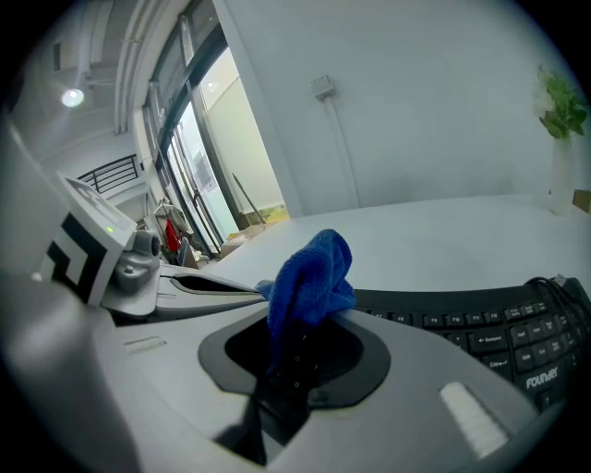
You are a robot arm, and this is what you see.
Input: Which of these is closer to the viewer: the point at (351,319) or the point at (308,170)?
Output: The point at (351,319) is closer to the camera.
Input: Pick the nearer of the point at (302,227) and the cloth at pixel (311,272).
Output: The cloth at pixel (311,272) is in front.
Input: Judge whether the point at (297,187) lies more than 1600 mm away from the camera.
Output: Nope
